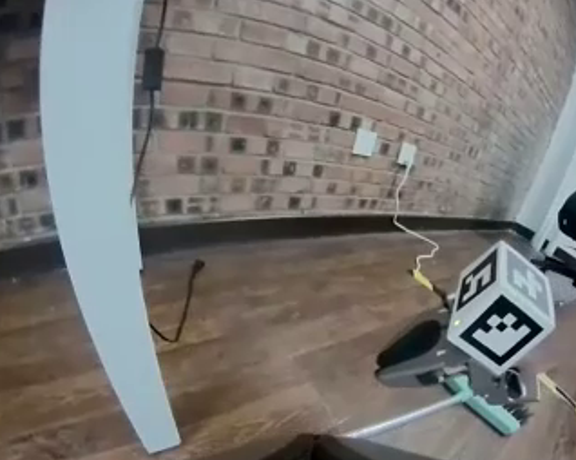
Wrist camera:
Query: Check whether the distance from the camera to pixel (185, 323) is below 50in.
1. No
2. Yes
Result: 2.
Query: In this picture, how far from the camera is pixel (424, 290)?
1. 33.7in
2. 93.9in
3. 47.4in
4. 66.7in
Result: 1.
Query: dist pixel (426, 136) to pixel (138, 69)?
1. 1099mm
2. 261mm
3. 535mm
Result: 1.
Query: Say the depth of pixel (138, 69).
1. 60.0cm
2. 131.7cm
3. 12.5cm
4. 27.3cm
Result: 1.
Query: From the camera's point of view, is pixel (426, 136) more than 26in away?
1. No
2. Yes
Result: 2.
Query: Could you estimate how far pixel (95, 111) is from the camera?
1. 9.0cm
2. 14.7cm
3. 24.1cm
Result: 2.
